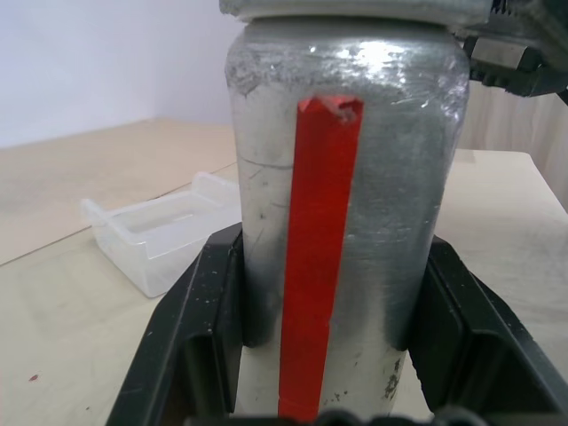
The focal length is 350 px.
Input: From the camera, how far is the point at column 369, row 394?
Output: about 80 millimetres
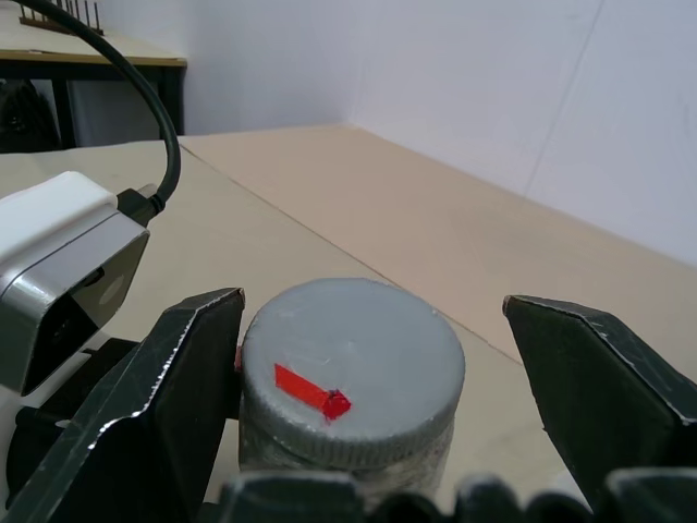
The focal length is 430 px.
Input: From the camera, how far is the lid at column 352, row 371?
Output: about 80 millimetres
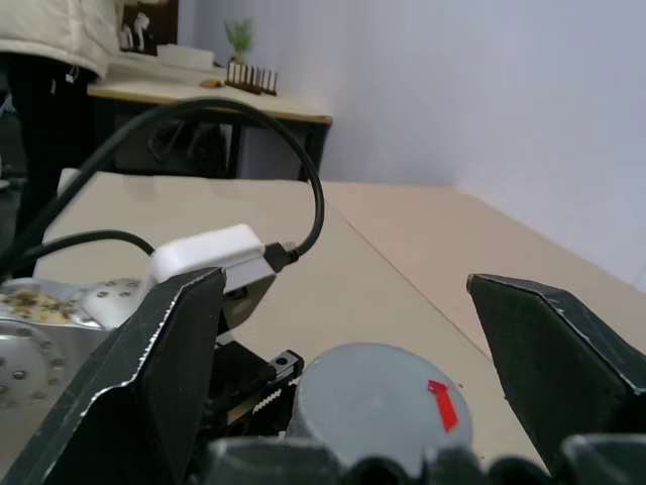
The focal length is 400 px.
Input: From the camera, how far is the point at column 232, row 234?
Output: about 163 millimetres
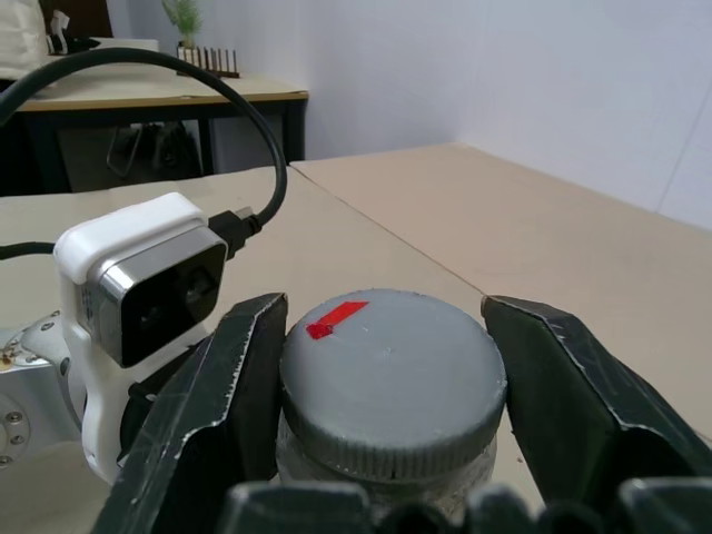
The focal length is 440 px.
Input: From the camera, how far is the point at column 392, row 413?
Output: about 76 millimetres
